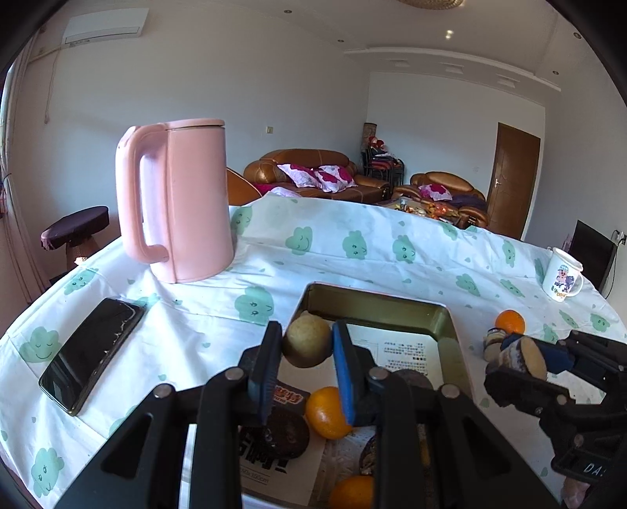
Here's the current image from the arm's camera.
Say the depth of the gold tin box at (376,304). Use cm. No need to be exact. 23 cm
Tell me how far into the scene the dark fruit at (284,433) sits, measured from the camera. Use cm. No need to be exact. 12 cm
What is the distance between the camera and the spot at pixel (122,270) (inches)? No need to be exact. 11 in
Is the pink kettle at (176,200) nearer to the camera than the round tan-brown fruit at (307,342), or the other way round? The round tan-brown fruit
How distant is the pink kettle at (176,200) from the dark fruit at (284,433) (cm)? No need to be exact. 27 cm
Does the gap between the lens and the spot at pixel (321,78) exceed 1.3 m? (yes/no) Yes
